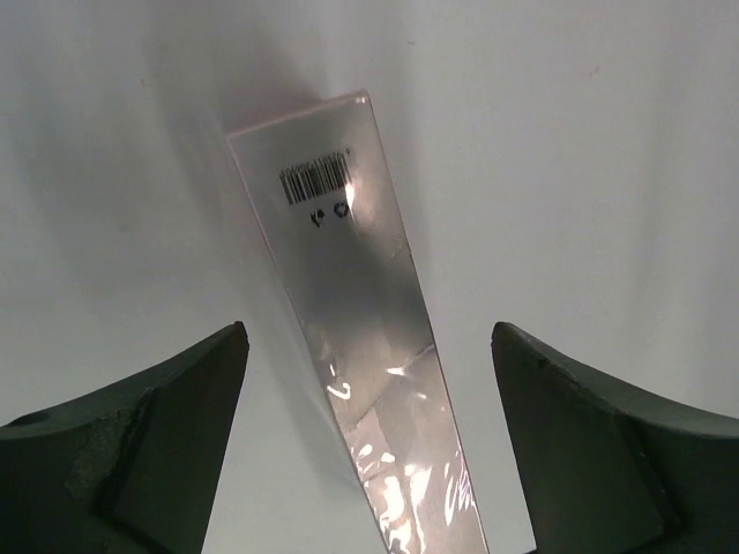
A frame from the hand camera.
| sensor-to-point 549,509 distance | 10 centimetres |
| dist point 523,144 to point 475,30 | 5 centimetres |
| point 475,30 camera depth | 18 centimetres |
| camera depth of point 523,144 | 21 centimetres |
